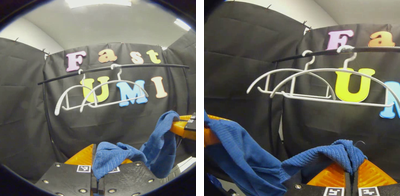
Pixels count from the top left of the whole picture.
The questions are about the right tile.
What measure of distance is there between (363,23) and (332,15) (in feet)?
5.600

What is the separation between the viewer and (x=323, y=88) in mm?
960

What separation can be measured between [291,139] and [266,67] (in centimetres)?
77.4

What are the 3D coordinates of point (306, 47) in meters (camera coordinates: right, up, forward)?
(0.002, 0.586, 1.166)

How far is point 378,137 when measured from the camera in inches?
25.30

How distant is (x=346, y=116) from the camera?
0.812m

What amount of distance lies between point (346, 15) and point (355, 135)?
8.626 ft

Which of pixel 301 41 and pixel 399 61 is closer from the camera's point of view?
pixel 399 61

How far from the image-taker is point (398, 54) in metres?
0.636

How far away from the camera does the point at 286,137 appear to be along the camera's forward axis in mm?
1080

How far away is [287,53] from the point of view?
1.191 metres

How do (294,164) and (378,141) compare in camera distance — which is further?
(378,141)

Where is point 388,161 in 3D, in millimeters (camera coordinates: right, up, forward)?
(537, -517, 552)

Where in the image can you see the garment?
(332,154)

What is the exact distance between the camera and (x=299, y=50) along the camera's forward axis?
3.854ft

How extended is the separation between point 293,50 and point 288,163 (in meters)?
1.265

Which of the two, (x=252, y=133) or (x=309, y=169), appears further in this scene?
(x=252, y=133)

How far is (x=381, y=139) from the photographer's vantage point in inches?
24.70
